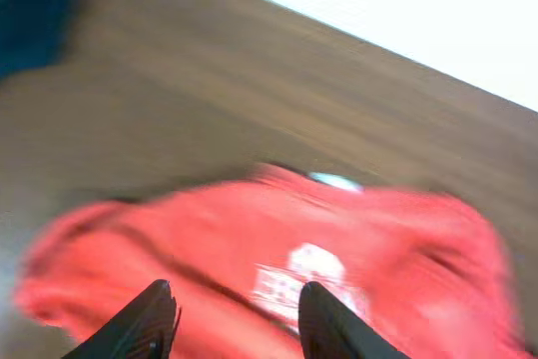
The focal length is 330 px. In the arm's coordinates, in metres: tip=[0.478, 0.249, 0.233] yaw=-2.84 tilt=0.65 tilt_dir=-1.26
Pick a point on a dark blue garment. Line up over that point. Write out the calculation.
Dark blue garment: pixel (8, 40)
Spot straight below the gripper: (236, 265)
Error right in the image ≈ -0.255 m
Error up in the image ≈ 0.238 m
Image right, in the arm's axes = (cos(yaw), sin(yaw)) = (cos(-2.84), sin(-2.84)) = (-0.955, -0.297)
Image up, in the arm's axes = (-sin(yaw), cos(yaw)) = (0.297, -0.955)
Move = error right * image right + error up * image up = -0.255 * (-0.955, -0.297) + 0.238 * (0.297, -0.955) = (0.314, -0.152) m
Goal = tip + move = (0.478, 0.249) + (0.314, -0.152) = (0.792, 0.097) m
Length of the move = sqrt(0.314^2 + (-0.152)^2) = 0.349 m
Lined up before moving (within 0.02 m)? 0.349 >= 0.02, so no
